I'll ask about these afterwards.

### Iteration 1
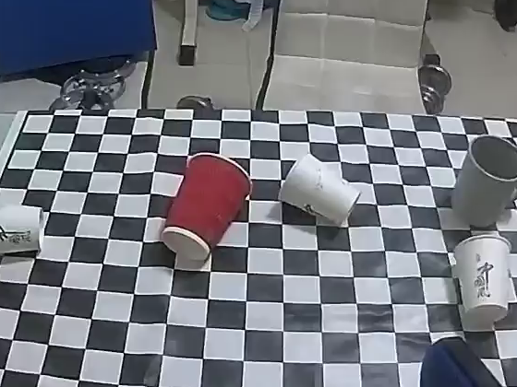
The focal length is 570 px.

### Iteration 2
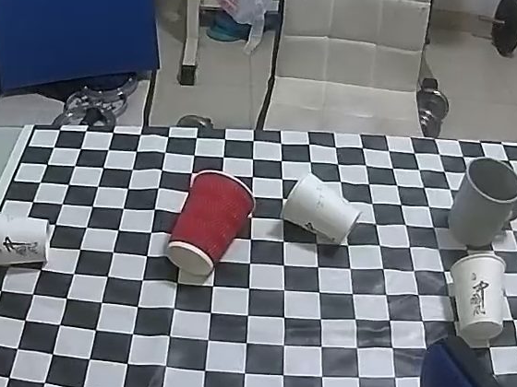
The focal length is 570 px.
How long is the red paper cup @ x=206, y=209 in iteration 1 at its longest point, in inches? 5.7 inches.
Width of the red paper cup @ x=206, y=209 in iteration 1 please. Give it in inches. I'd put it at 3.0 inches.
